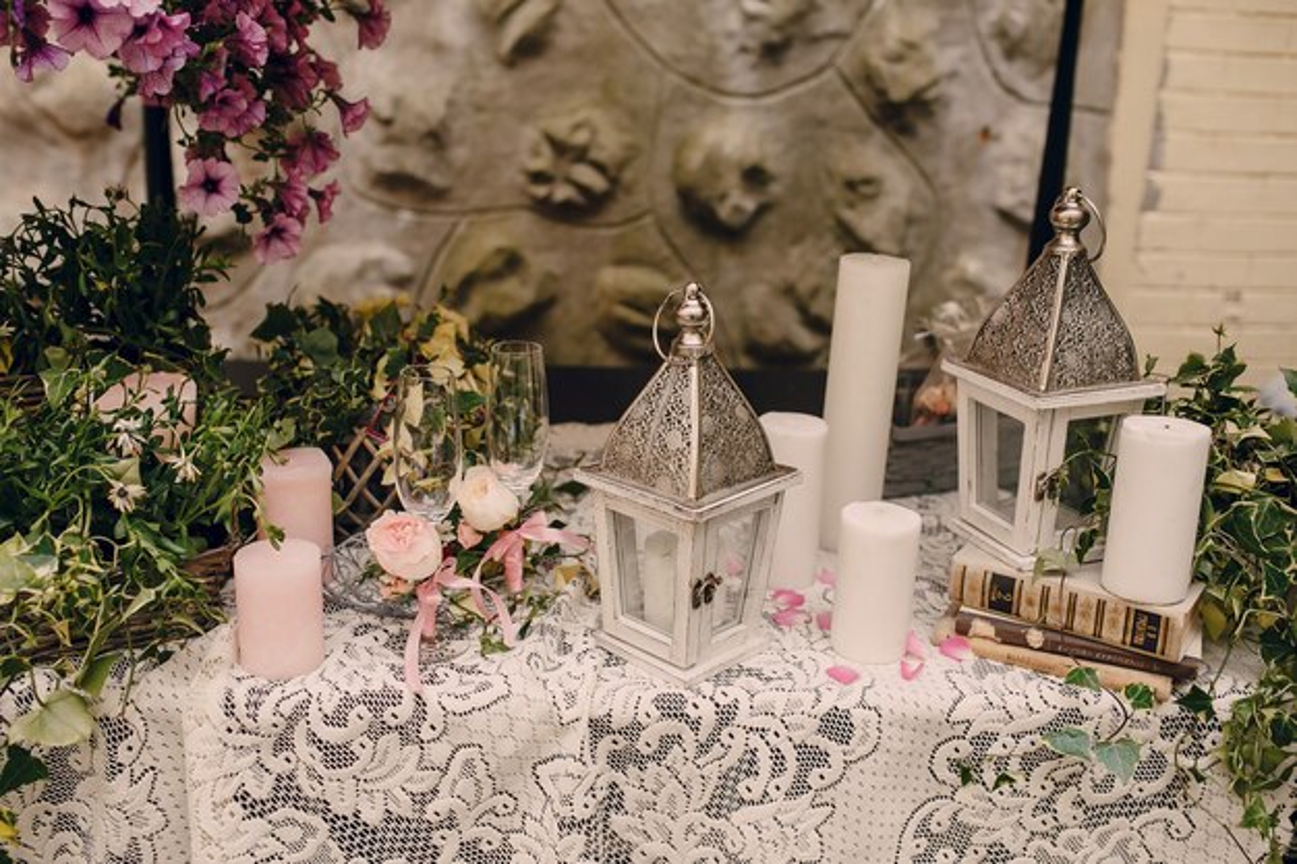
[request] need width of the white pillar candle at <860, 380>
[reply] Around 0.06 m.
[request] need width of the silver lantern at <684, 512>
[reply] Around 0.14 m.
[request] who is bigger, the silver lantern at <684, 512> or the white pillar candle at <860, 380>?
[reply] The silver lantern.
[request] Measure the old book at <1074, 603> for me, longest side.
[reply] Around 0.21 m.
